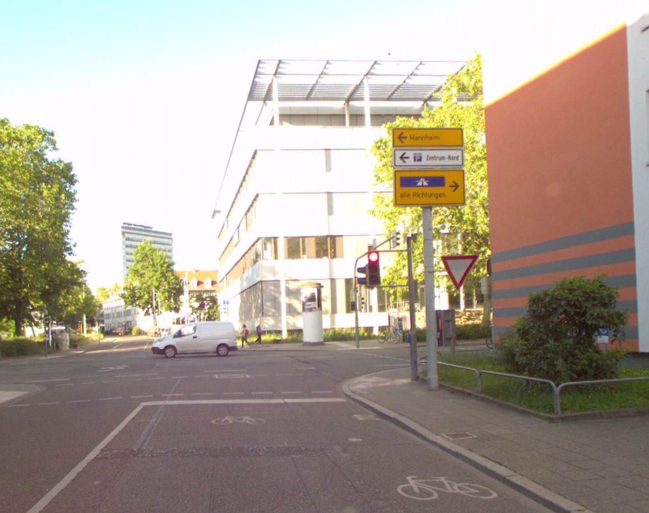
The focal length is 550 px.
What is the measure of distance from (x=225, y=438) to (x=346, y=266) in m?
41.9

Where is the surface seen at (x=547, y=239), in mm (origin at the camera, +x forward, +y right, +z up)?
(16027, 5749, 331)

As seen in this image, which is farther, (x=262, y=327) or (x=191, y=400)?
(x=262, y=327)

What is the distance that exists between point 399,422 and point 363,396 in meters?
2.64

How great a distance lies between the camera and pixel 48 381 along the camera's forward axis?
52.8ft

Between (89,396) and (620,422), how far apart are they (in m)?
10.5

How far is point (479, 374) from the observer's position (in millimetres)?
11129

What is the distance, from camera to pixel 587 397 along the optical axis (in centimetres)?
872

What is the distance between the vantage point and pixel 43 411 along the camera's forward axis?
396 inches

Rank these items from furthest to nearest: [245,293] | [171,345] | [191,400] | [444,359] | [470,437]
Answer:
[245,293], [171,345], [444,359], [191,400], [470,437]

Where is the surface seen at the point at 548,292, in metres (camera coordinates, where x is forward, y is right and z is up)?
(9.48, 3.45, -0.63)

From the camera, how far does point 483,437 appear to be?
7281 millimetres

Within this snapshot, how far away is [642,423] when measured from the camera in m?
7.68

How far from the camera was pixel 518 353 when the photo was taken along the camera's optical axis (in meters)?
9.95

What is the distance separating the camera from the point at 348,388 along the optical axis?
13161 mm

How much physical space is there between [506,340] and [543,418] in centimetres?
243

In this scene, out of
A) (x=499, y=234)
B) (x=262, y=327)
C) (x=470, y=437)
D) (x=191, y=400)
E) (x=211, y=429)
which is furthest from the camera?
(x=262, y=327)

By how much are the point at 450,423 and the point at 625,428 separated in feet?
6.89

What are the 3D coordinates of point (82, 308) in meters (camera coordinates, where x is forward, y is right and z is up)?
(52.83, -25.07, -5.13)

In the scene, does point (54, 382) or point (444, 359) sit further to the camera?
point (54, 382)

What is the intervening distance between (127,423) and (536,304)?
6994 millimetres

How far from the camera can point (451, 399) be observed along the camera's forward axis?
1035 centimetres
